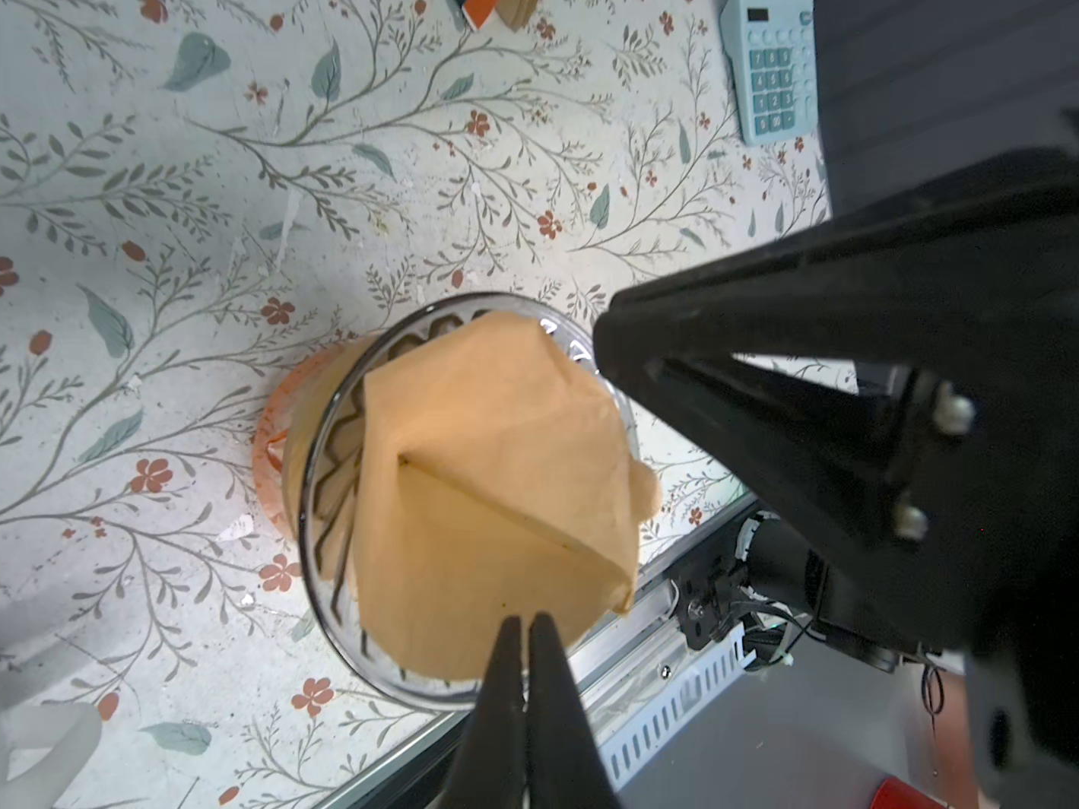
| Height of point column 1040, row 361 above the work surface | 26.8 cm |
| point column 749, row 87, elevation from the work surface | 1.7 cm |
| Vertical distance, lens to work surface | 28.6 cm |
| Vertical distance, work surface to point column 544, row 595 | 15.4 cm |
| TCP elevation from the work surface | 20.5 cm |
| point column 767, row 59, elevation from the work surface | 2.1 cm |
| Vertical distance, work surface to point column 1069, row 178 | 26.6 cm |
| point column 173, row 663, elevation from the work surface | 0.0 cm |
